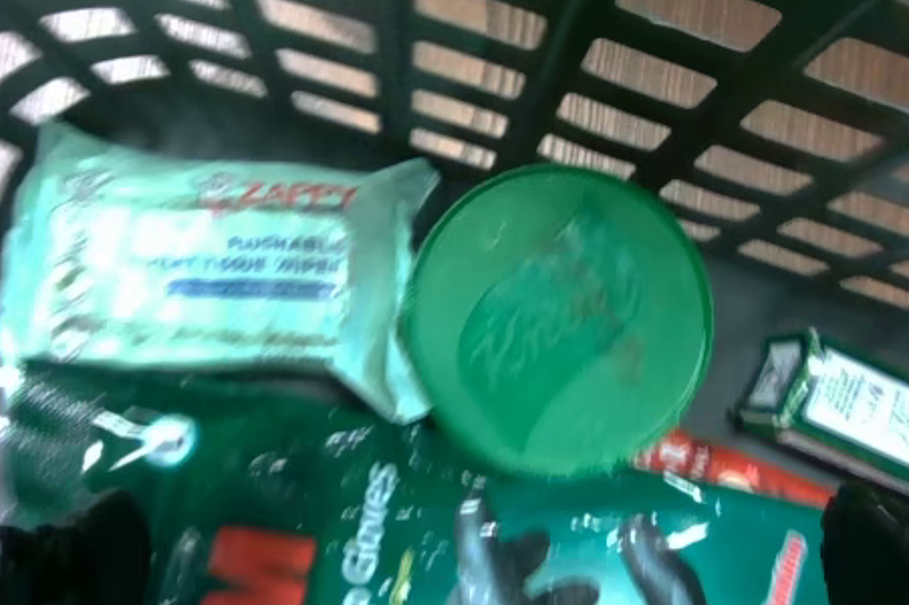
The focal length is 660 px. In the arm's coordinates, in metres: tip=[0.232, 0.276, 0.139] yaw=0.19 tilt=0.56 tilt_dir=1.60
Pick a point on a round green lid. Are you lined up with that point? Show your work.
Round green lid: at (559, 313)
Going straight down, the gripper lands at: (448, 438)
Error right in the picture ≈ 0.020 m
Error up in the picture ≈ 0.034 m
Picture right, in the arm's axes = (cos(yaw), sin(yaw)) = (cos(0.19), sin(0.19)) = (0.982, 0.189)
Picture up, in the arm's axes = (-sin(yaw), cos(yaw)) = (-0.189, 0.982)
Move = error right × picture right + error up × picture up = 0.020 × (0.982, 0.189) + 0.034 × (-0.189, 0.982) = (0.013, 0.037) m
New position = tip + move = (0.232, 0.276) + (0.013, 0.037) = (0.245, 0.313) m
Length of the move = √(0.013² + 0.037²) = 0.039 m
Lined up (within 0.02 m)? 0.039 ≥ 0.02, so no
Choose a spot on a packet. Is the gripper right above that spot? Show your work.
Packet: at (192, 265)
Going straight down, the gripper lands at: (448, 438)
Error right in the picture ≈ -0.074 m
Error up in the picture ≈ 0.049 m
Picture right, in the arm's axes = (cos(yaw), sin(yaw)) = (cos(0.19), sin(0.19)) = (0.982, 0.189)
Picture up, in the arm's axes = (-sin(yaw), cos(yaw)) = (-0.189, 0.982)
Move = error right × picture right + error up × picture up = -0.074 × (0.982, 0.189) + 0.049 × (-0.189, 0.982) = (-0.082, 0.034) m
New position = tip + move = (0.232, 0.276) + (-0.082, 0.034) = (0.150, 0.310) m
Length of the move = √((-0.082)² + 0.034²) = 0.089 m
Lined up (within 0.02 m)? 0.089 ≥ 0.02, so no
